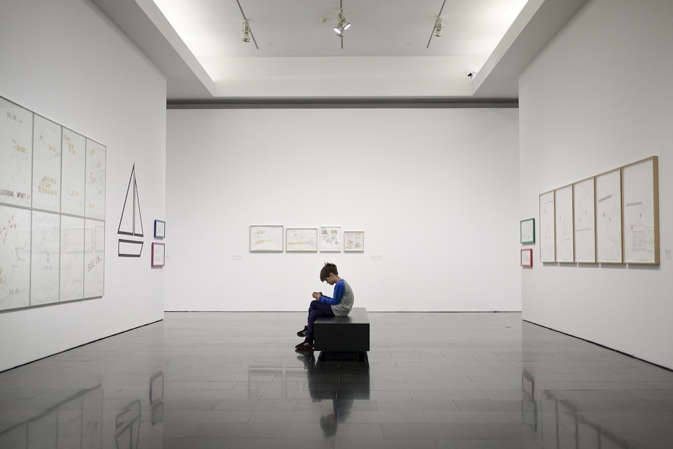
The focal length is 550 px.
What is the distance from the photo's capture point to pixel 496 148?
15453mm

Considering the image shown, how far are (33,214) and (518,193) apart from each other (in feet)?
39.8

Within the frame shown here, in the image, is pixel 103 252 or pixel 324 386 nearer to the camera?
pixel 324 386

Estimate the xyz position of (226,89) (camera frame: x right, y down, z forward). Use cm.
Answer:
(-298, -365, 1501)

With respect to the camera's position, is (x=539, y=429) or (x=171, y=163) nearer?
(x=539, y=429)

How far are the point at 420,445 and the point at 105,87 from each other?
8.59 m

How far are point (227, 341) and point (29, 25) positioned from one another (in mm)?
5465

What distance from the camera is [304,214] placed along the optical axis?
50.0 feet

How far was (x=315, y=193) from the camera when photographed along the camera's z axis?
50.1ft

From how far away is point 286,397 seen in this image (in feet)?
17.4

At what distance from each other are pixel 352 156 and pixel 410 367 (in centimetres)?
928

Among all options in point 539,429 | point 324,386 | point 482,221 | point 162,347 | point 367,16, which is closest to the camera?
point 539,429

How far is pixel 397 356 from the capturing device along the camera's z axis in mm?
7672

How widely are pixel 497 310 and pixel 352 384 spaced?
10.1m

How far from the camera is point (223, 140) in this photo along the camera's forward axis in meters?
15.5

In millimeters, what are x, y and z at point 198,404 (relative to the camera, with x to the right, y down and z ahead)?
(-1256, 1641, 5035)

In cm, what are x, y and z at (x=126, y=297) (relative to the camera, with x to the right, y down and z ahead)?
(-401, 140, 1059)

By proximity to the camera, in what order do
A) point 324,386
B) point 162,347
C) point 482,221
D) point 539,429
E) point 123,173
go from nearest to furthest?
1. point 539,429
2. point 324,386
3. point 162,347
4. point 123,173
5. point 482,221

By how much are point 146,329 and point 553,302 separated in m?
8.03

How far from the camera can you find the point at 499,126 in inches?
609

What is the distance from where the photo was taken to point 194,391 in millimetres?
5570

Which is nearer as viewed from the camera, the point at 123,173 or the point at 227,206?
the point at 123,173

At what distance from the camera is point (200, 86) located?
1419 centimetres
